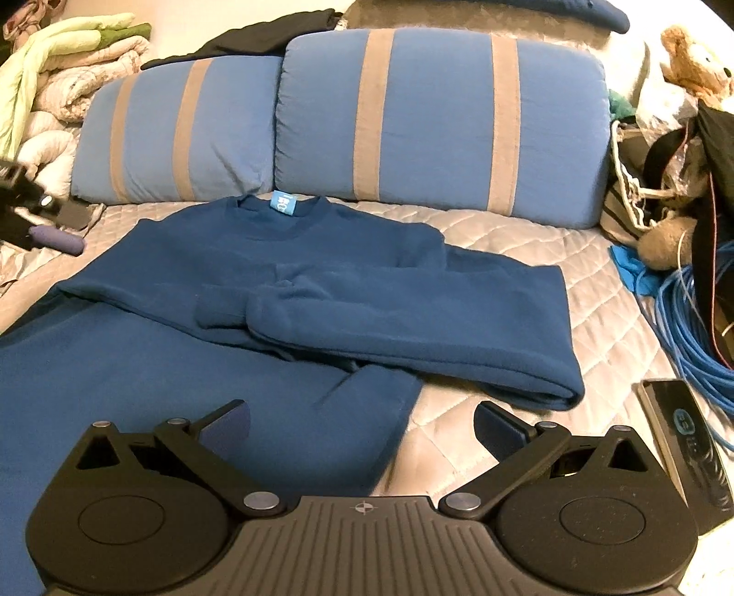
What's the range from the camera to the dark blue sweatshirt @ (192, 339)? In centimeters, please. Reply in plain English.
Answer:
It's 29 cm away.
What is the depth value of the spot at pixel (404, 487)? In centimeters, please. Reply in plain English.
Answer:
19 cm.
Does the gap between the lens and the grey quilted bed @ (496, 239) exceed 70 cm?
Answer:
no
Let me know how far beyond the spot at pixel (646, 204) the spot at pixel (238, 139) sits along the viewing direction. In centimeters, please. Reply in plain English.
Answer:
The spot at pixel (238, 139) sits 18 cm further back.
Work out how far the spot at pixel (403, 38) is from the camera's viewpoint. In centimeters, please. Reply in plain English.
Answer:
The spot at pixel (403, 38) sits about 43 cm away.
closest to cam between the spot at pixel (585, 223) and the spot at pixel (294, 475)? Reply in plain English.
Answer:
The spot at pixel (294, 475) is closest.
What depth would a depth sensor at the camera report for the spot at pixel (256, 216)? In centimeters, please. Reply in plain English.
Answer:
51 cm or so.
Not the pixel distance, the real one: how far is the dark blue sweatshirt @ (192, 339) from the grey quilted bed @ (496, 239)? In centimeters, please. Reply in plain English.
Answer:
Straight line: 38 cm.
